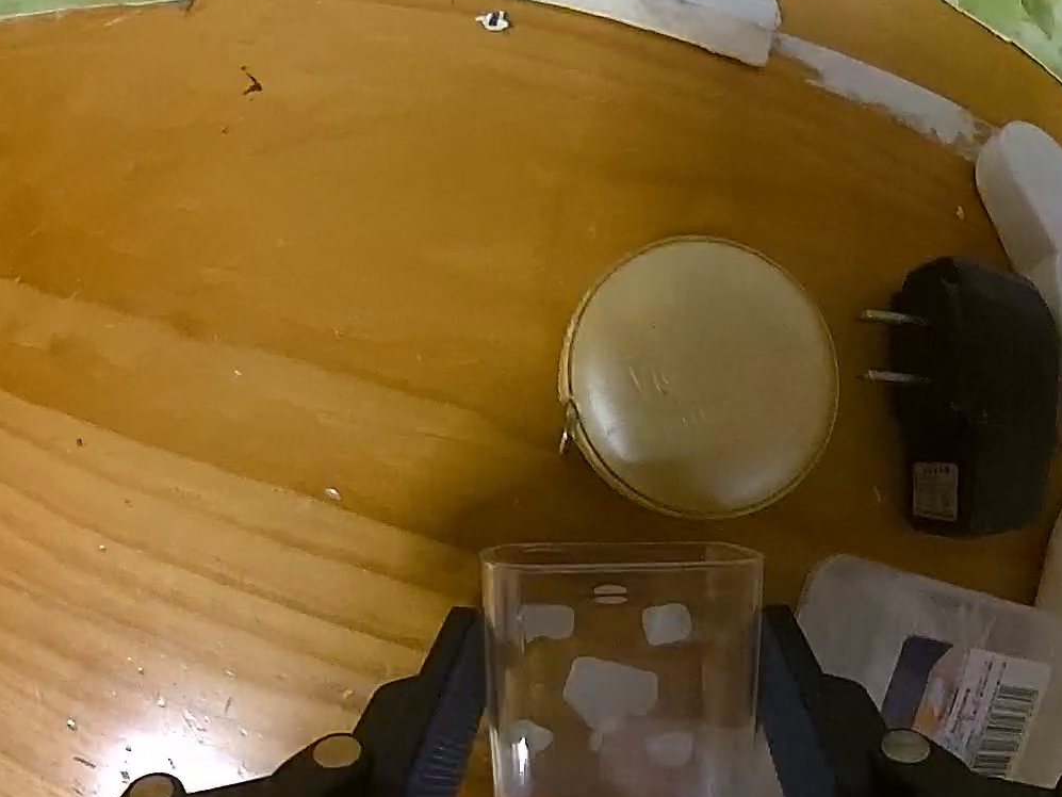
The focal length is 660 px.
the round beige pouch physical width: 5.3 cm.
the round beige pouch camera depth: 11.6 cm.
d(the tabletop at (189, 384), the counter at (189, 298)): 1.8 cm.
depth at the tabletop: 11.5 cm.
